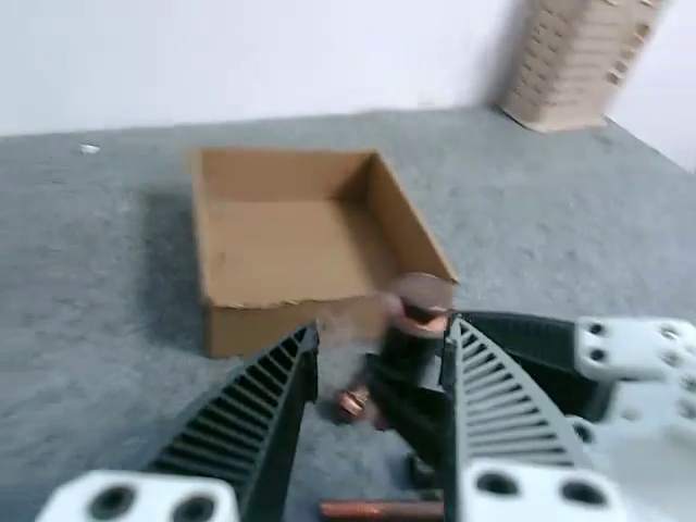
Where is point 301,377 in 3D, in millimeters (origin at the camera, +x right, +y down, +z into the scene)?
(-11, 28, 117)

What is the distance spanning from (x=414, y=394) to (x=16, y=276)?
0.282 metres

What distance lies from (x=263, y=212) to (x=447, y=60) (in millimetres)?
328

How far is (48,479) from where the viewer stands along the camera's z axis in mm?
228

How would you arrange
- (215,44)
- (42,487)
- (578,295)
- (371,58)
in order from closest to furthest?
(42,487) → (578,295) → (215,44) → (371,58)

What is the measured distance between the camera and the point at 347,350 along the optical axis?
1.035 feet

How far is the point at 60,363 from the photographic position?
27.2cm

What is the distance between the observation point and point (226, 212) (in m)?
0.391

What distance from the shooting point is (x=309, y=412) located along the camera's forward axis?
278 mm

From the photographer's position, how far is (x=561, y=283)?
0.407 m

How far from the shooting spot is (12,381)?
26.0cm

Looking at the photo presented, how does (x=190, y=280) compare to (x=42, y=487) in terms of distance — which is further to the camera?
(x=190, y=280)

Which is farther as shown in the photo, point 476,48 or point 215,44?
point 476,48

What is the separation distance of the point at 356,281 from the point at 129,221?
6.86 inches

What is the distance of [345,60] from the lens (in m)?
0.521

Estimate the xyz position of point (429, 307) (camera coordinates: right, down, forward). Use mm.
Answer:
(23, 13, 141)

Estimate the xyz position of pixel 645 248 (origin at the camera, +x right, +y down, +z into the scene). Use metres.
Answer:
(0.282, -0.012, 0.468)

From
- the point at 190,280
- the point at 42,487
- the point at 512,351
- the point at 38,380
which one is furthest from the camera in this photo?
the point at 190,280

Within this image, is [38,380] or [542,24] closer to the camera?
[38,380]

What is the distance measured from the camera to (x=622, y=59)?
1.975 ft

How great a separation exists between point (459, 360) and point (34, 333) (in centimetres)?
27.0

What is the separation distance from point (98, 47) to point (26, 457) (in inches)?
12.73

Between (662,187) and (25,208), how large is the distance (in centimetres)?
63.8
